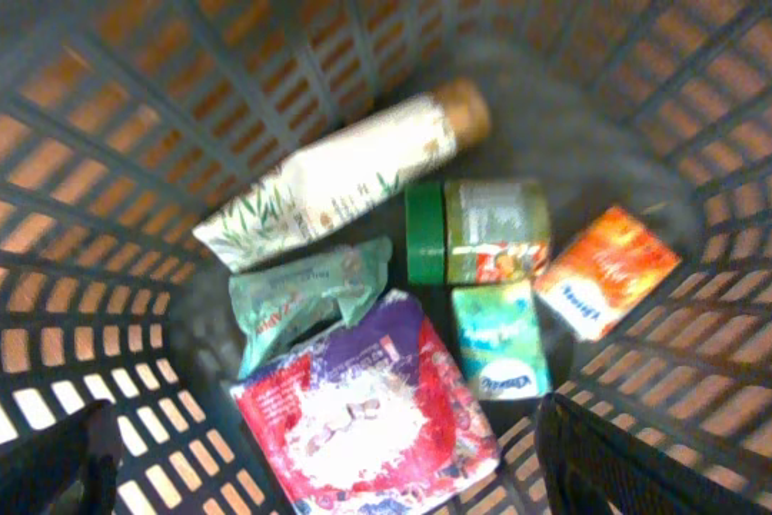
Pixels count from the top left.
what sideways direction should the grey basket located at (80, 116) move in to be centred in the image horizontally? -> right
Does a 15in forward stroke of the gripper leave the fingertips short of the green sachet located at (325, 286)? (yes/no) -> no
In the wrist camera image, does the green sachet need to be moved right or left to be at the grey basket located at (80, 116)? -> left
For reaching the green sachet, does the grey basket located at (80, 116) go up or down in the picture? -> down
